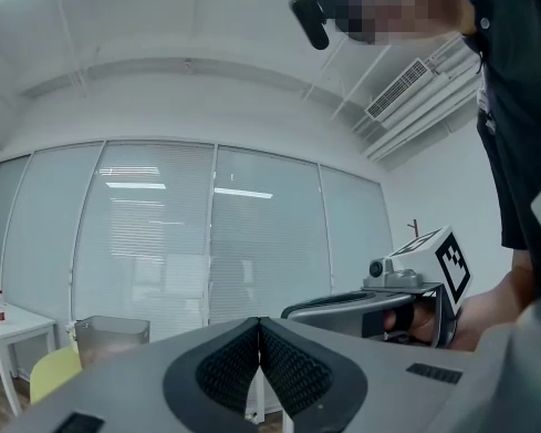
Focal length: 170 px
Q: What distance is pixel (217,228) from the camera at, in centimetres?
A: Approximately 120.3 cm.
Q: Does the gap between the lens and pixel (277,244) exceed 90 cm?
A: Yes.
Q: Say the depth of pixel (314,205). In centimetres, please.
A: Approximately 157.3 cm.
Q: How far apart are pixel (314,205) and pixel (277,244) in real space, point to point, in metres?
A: Approximately 0.552 m.
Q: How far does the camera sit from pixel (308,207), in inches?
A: Approximately 60.6 in.
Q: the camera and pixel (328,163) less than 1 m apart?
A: No.
